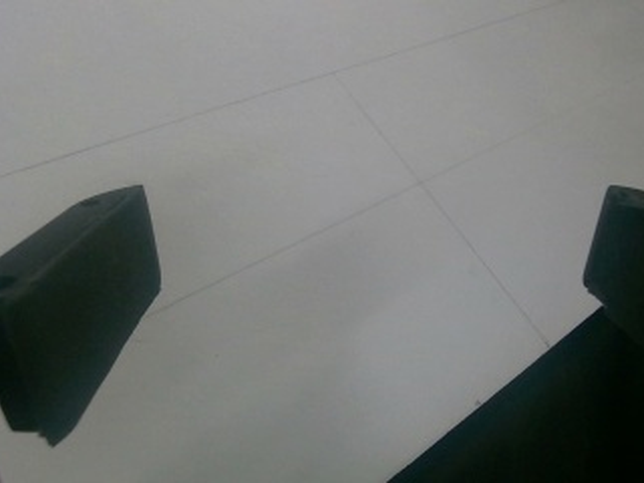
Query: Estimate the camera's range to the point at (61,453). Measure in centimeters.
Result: Estimated at 16.1 cm.
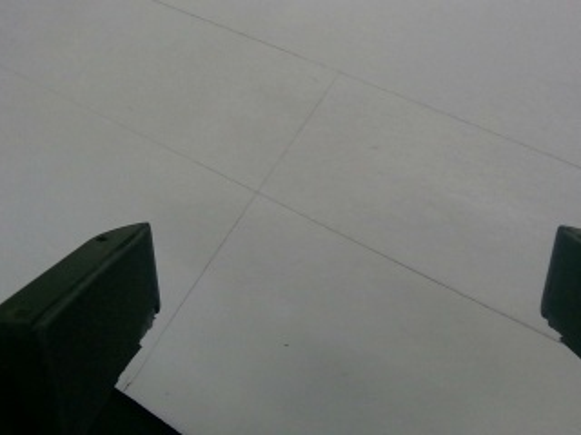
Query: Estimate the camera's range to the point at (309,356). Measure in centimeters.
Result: Estimated at 17.2 cm.
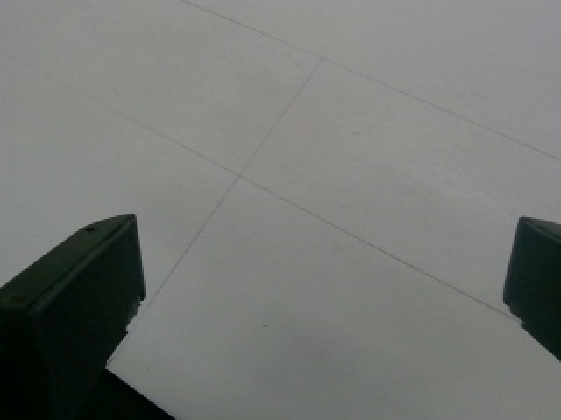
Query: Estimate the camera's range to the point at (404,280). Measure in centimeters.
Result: Estimated at 17.9 cm.
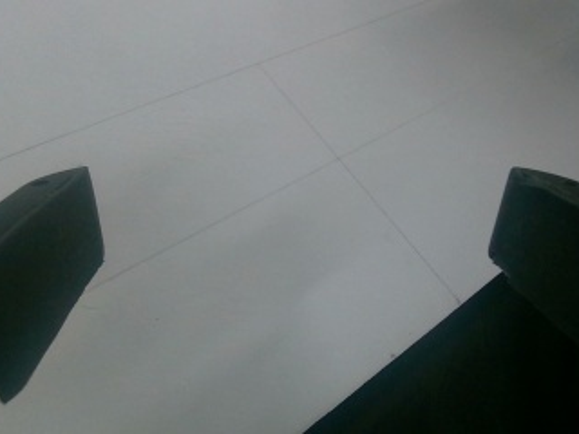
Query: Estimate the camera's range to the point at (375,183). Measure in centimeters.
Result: Estimated at 24.2 cm.
